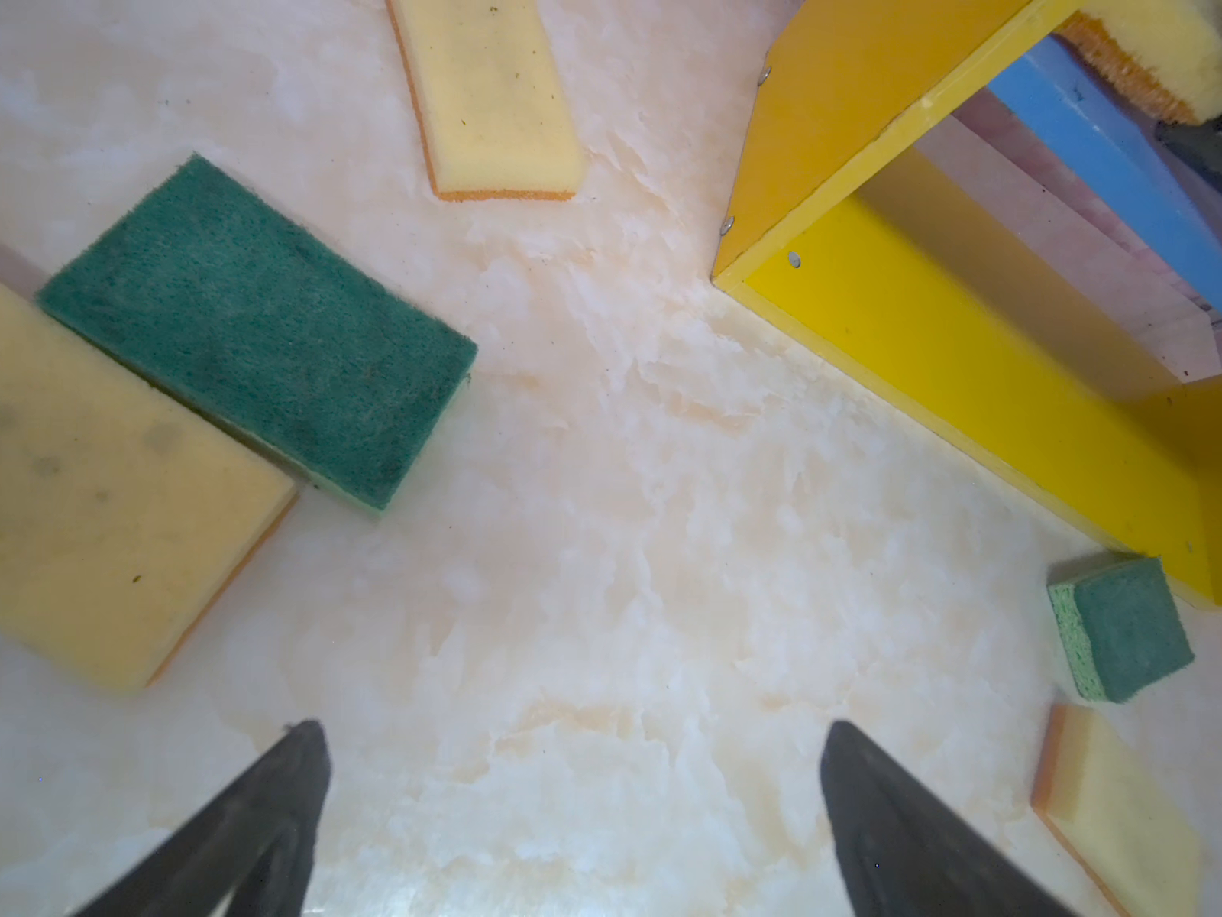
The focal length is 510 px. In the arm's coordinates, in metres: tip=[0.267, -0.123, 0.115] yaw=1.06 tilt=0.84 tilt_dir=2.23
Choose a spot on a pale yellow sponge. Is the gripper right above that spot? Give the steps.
Pale yellow sponge: at (499, 138)
Where the gripper would land: (446, 687)
Error right in the picture ≈ 0.005 m
Error up in the picture ≈ 0.215 m
Picture right, in the arm's axes = (cos(yaw), sin(yaw)) = (cos(1.06), sin(1.06)) = (0.489, 0.872)
Picture up, in the arm's axes = (-sin(yaw), cos(yaw)) = (-0.872, 0.489)
Move = error right · picture right + error up · picture up = 0.005 · (0.489, 0.872) + 0.215 · (-0.872, 0.489) = (-0.185, 0.109) m
Goal = tip + move = (0.267, -0.123) + (-0.185, 0.109) = (0.082, -0.014) m
Length of the move = √((-0.185)² + 0.109²) = 0.215 m
Lined up (within 0.02 m)? 0.215 ≥ 0.02, so no
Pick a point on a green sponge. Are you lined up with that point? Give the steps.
Green sponge: at (209, 294)
Where the gripper would land: (446, 687)
Error right in the picture ≈ -0.089 m
Error up in the picture ≈ 0.118 m
Picture right, in the arm's axes = (cos(yaw), sin(yaw)) = (cos(1.06), sin(1.06)) = (0.489, 0.872)
Picture up, in the arm's axes = (-sin(yaw), cos(yaw)) = (-0.872, 0.489)
Move = error right · picture right + error up · picture up = -0.089 · (0.489, 0.872) + 0.118 · (-0.872, 0.489) = (-0.146, -0.020) m
Goal = tip + move = (0.267, -0.123) + (-0.146, -0.020) = (0.121, -0.143) m
Length of the move = √((-0.146)² + (-0.020)²) = 0.147 m
Lined up (within 0.02 m)? 0.147 ≥ 0.02, so no
